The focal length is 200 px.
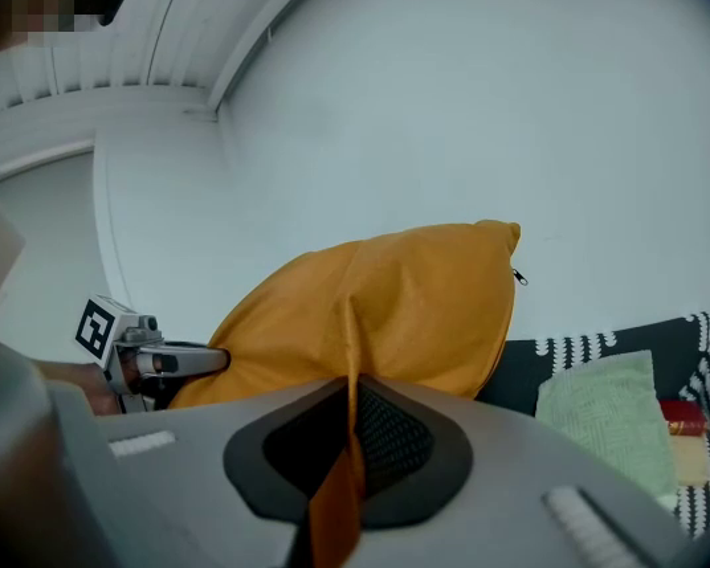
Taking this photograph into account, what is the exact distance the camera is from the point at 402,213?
0.764m

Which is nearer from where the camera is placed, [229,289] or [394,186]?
[394,186]

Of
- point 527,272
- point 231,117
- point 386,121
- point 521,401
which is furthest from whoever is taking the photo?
point 231,117

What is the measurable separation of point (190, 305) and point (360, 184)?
1248 millimetres

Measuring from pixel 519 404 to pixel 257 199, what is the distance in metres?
1.731

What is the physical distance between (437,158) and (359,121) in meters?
0.382

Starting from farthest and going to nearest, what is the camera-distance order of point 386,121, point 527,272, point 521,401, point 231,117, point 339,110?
1. point 231,117
2. point 339,110
3. point 386,121
4. point 527,272
5. point 521,401

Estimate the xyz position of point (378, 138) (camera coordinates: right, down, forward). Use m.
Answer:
(0.093, -0.591, 0.699)

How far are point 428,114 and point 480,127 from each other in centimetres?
19.1

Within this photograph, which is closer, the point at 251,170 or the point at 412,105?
the point at 412,105

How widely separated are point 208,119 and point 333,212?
1523 mm

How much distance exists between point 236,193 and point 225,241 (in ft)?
1.426

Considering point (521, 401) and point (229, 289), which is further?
point (229, 289)

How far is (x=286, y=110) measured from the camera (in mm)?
883

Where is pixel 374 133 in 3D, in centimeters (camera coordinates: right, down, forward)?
(7.8, -61.9, 69.9)

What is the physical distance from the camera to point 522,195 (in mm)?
498

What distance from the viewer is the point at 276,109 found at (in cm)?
91.7

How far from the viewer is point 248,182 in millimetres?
1268

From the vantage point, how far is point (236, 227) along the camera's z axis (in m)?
1.360

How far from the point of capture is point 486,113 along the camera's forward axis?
45.9 centimetres

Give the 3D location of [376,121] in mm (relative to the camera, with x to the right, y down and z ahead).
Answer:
(87, -661, 673)

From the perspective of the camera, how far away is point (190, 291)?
42.47 inches

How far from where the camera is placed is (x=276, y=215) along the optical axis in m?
1.198
